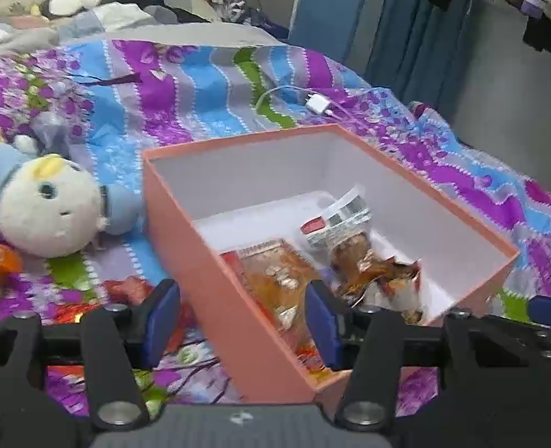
What's the camera depth reading for pixel (211, 336), in millimeters?

396 mm

closer one? pixel (225, 312) / pixel (18, 76)

pixel (225, 312)

Compare the depth of pixel (386, 34) and pixel (170, 135); which is closer to the camera?

pixel (170, 135)

